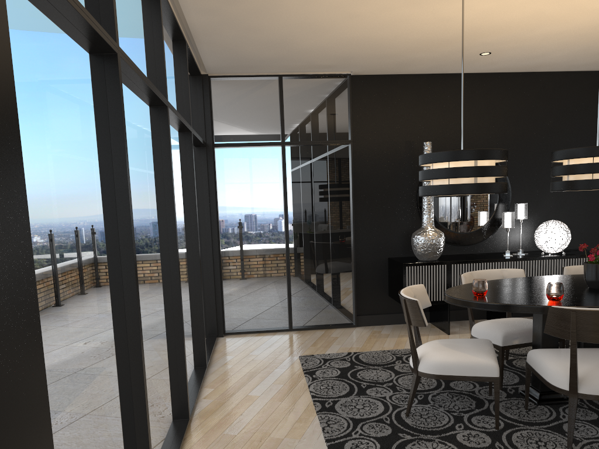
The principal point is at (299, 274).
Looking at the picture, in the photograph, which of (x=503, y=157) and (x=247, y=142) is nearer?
(x=503, y=157)

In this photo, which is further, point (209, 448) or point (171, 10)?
point (171, 10)

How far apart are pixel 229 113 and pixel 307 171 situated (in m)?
1.01

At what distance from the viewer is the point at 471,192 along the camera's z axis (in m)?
3.03

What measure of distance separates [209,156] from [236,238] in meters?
0.89

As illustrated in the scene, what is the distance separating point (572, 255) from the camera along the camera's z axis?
210 inches

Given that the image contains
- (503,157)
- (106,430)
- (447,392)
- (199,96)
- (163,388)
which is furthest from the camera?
(199,96)

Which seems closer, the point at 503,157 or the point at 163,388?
the point at 163,388

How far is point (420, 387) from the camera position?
383 cm

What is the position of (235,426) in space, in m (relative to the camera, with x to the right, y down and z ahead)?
(-0.41, 0.98, 3.31)

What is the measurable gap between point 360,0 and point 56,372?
312 centimetres

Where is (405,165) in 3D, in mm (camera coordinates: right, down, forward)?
(1163, -1192, 5655)

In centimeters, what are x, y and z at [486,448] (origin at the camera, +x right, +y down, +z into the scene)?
(104, 97, 286)

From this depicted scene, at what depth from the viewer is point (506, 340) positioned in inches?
144

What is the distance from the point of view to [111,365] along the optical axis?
1.94 metres

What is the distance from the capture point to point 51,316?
4.67ft

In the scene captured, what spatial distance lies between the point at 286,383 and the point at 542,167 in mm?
3907

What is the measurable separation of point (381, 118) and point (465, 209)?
1.37 meters

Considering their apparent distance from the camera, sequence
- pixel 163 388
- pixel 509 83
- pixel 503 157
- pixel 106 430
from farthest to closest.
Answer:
pixel 509 83, pixel 503 157, pixel 163 388, pixel 106 430

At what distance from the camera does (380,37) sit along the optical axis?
168 inches

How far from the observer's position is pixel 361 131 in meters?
5.56

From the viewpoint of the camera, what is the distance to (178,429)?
324cm

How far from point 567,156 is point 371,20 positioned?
5.70ft
